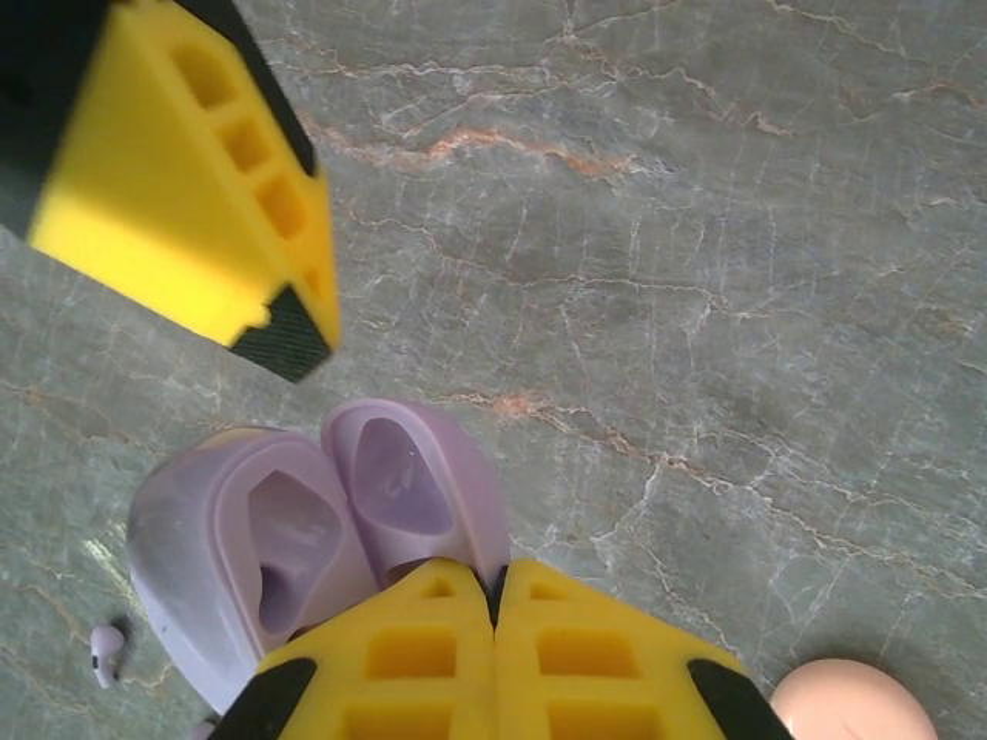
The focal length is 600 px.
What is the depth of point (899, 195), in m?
0.205
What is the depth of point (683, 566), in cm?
22.5
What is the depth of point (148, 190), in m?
0.093
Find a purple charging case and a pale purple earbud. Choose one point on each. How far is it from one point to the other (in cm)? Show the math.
Purple charging case: at (262, 531), depth ≈ 7.9 cm
Pale purple earbud: at (108, 639), depth ≈ 29.6 cm
Offset in the image plane ≈ 19.9 cm
Depth offset = 29.6 − 7.9 = 21.7 cm
Straight-line distance = √(offset in the image plane² + depth offset²) = √(19.9² + 21.7²) = 29.4 cm
